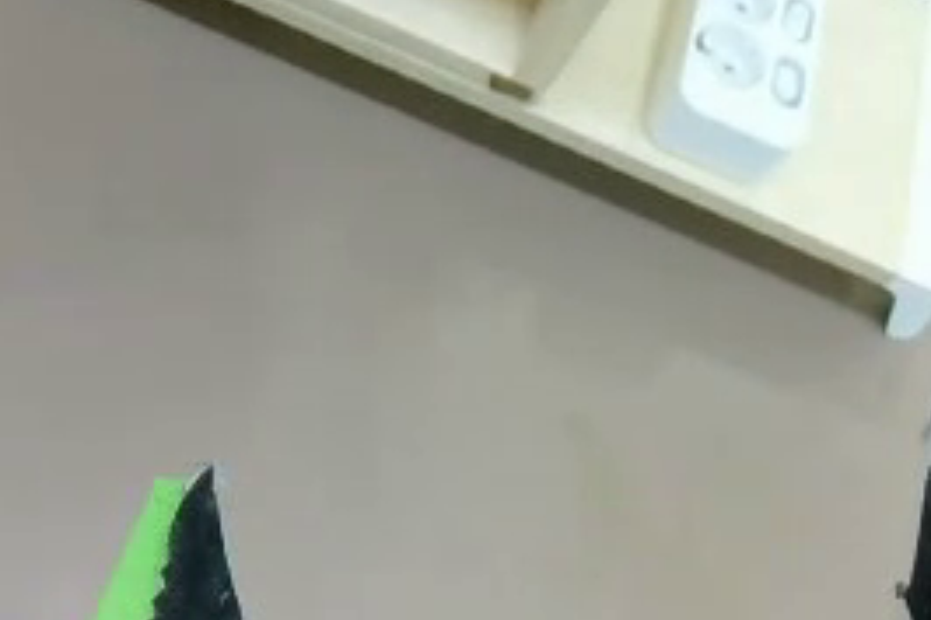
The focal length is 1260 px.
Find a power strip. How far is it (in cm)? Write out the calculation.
Pixel: (754, 15)
Edge pixels: (676, 0), (818, 38)
Span in the image = √((818 - 676)² + (38 - 0)²) = 147 px
Physical span ≈ 7.6 cm
Distance = focal length × physical span / span in the image = 1260 × 7.6 / 147 = 65.1 cm
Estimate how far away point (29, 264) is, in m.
0.537
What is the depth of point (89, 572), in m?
0.486
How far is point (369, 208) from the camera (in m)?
0.607
